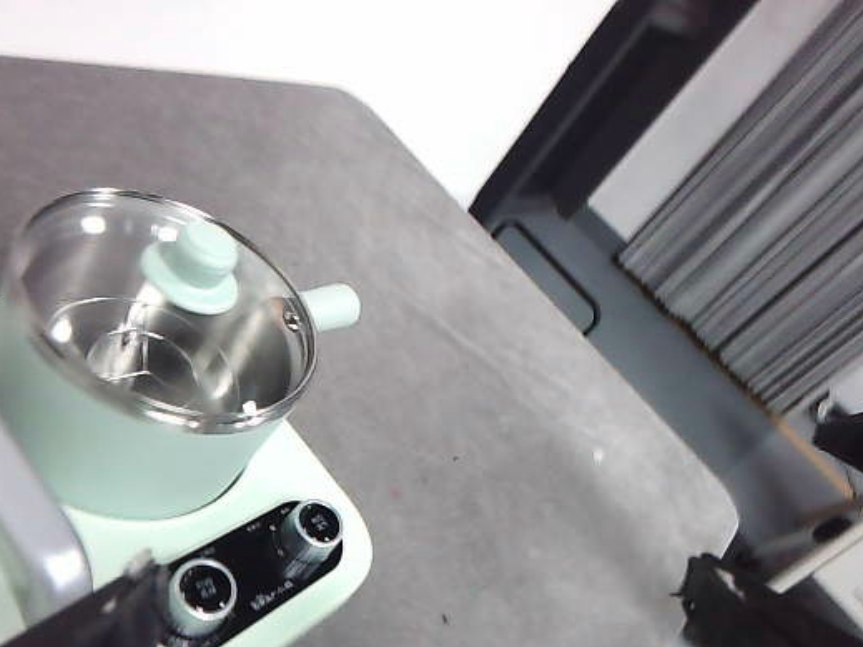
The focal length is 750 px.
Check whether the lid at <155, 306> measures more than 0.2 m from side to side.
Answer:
nope
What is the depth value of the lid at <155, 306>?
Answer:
roughly 37.4 cm
